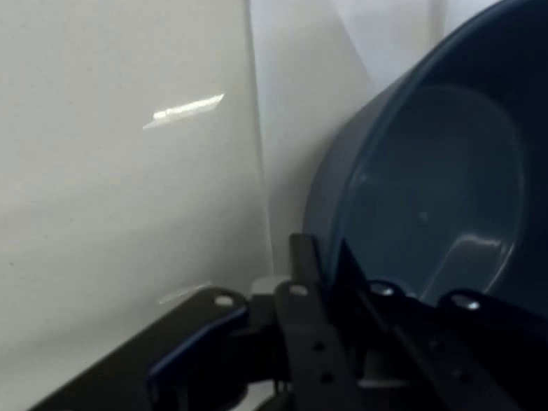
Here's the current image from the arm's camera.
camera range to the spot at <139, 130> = 18.4 cm
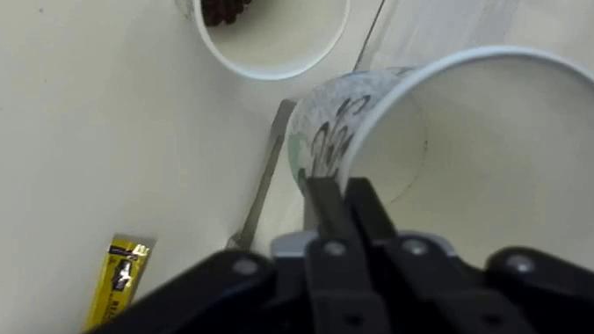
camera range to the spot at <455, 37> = 43.3 cm
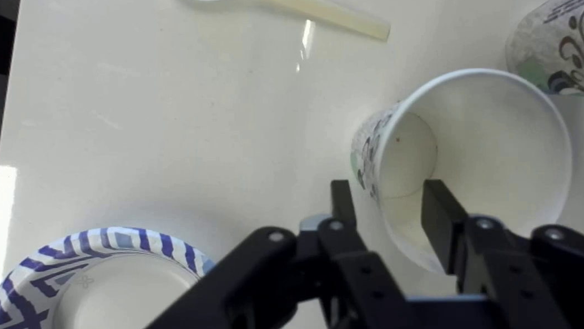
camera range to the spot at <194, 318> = 9.0 cm
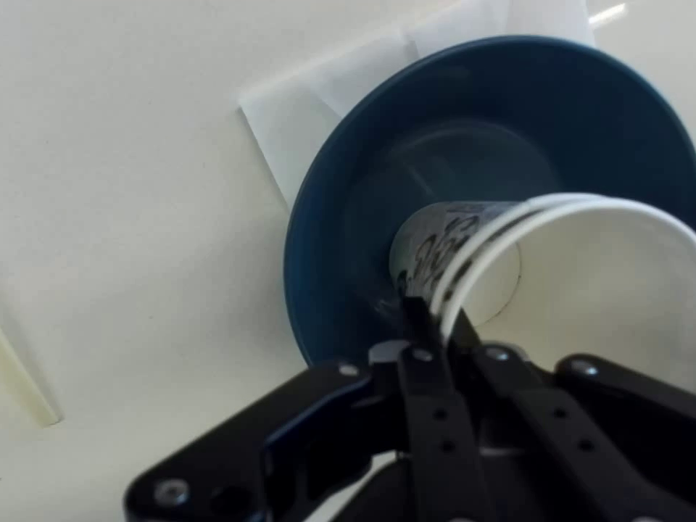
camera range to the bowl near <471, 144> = 26.5 cm
